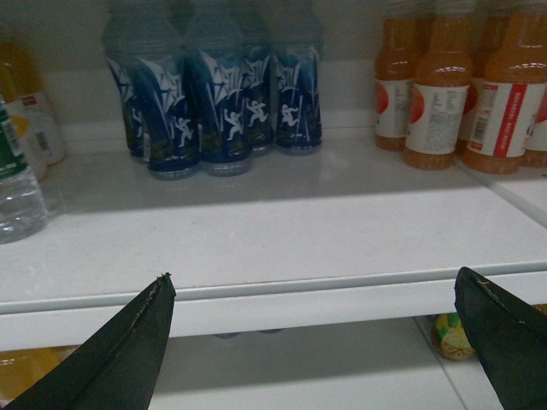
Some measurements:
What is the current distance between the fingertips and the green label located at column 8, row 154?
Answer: About 12.8 inches
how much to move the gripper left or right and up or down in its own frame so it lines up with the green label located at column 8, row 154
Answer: Left: 9.7 inches, down: 1.4 inches
